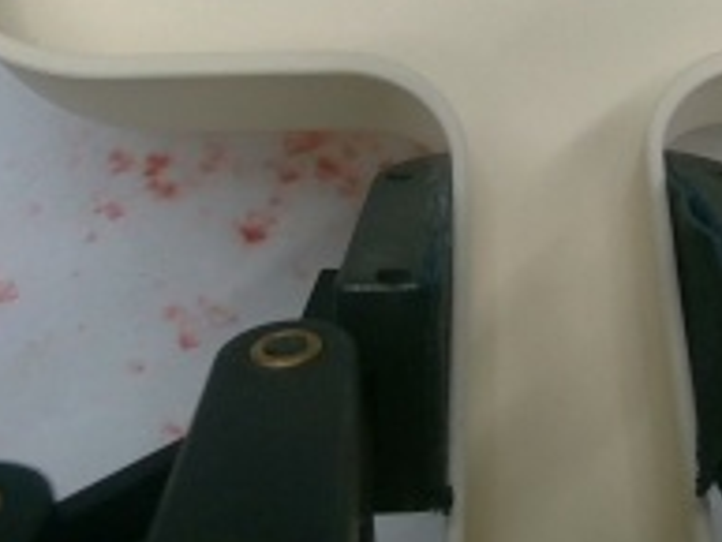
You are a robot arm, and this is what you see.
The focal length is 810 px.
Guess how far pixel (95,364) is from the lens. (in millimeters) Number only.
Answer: 149
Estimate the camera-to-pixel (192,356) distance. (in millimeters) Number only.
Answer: 146
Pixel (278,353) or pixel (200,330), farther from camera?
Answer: pixel (200,330)
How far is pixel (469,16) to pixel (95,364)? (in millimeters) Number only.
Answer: 86
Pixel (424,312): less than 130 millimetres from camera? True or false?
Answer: true
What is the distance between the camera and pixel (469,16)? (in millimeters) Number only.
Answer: 118
